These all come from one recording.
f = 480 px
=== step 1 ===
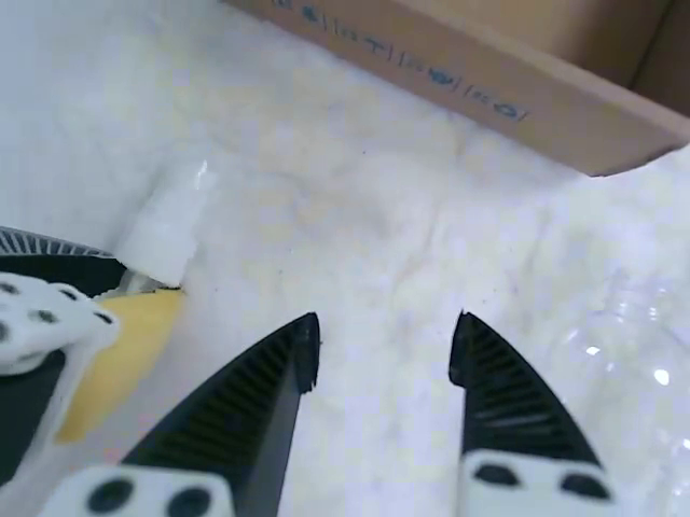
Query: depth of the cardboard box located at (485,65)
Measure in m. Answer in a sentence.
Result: It's 0.123 m away.
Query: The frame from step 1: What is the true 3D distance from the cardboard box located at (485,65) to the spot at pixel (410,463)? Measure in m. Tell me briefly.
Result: Close to 0.135 m.
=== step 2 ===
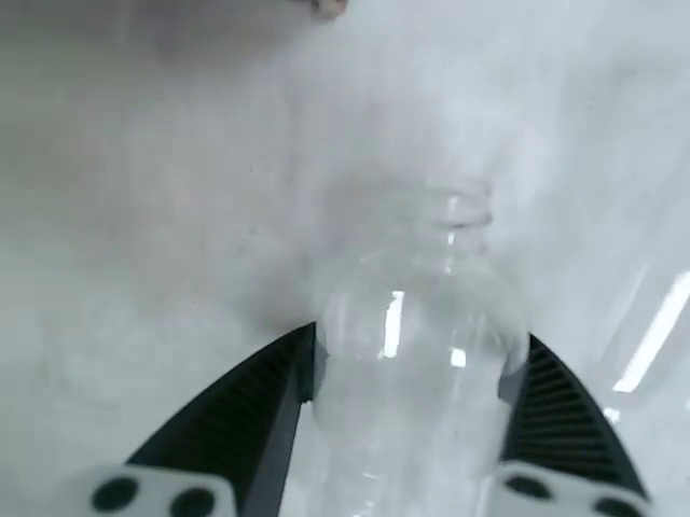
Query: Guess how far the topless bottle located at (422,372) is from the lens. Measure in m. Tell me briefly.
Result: 0.125 m from the camera.
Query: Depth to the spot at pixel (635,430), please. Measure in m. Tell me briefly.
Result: Estimated at 0.138 m.
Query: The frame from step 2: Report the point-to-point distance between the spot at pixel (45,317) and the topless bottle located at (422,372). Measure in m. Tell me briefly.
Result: approx 0.099 m
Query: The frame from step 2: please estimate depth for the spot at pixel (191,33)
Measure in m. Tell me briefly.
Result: Maybe 0.098 m.
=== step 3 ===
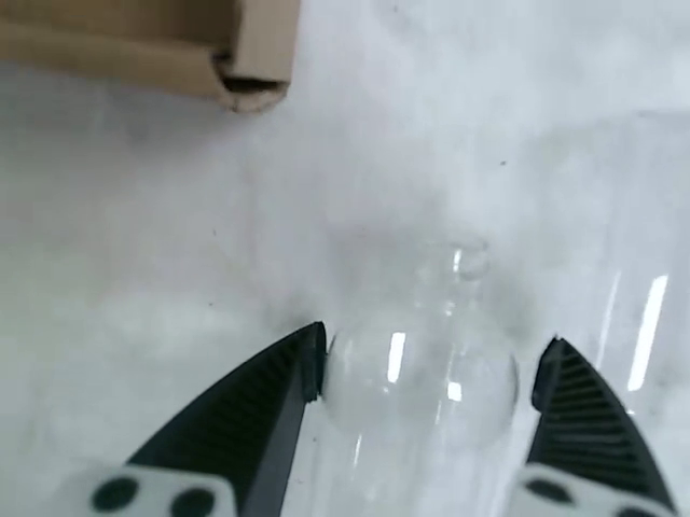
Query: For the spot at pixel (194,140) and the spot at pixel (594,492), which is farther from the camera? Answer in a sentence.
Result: That would be the spot at pixel (194,140).
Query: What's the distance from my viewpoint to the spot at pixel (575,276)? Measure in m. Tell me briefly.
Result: Roughly 0.126 m.
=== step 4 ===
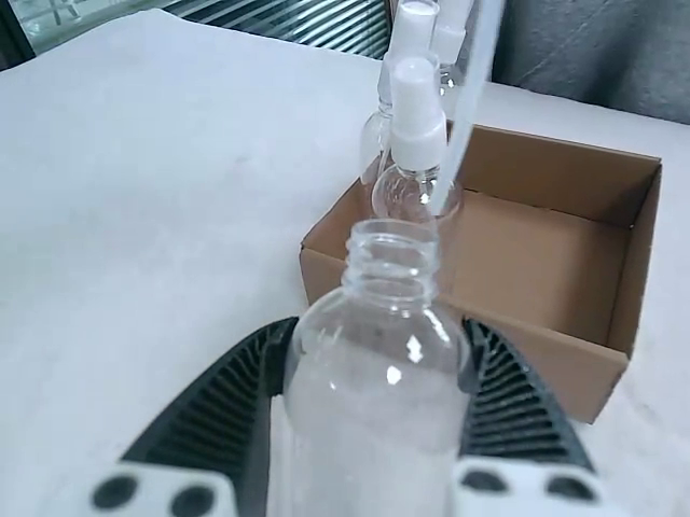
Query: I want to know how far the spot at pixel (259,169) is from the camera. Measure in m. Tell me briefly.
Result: Looks like 0.428 m.
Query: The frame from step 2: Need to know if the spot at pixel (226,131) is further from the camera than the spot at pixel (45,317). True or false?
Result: False.
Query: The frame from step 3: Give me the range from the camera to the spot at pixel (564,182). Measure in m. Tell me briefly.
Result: 0.118 m or so.
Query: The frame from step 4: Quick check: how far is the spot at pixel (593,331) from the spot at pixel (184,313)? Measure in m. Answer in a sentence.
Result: They're about 0.247 m apart.
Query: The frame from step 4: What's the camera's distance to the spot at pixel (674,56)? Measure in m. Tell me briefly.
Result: Close to 0.395 m.
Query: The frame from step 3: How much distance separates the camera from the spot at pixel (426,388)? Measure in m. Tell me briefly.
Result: Roughly 0.128 m.
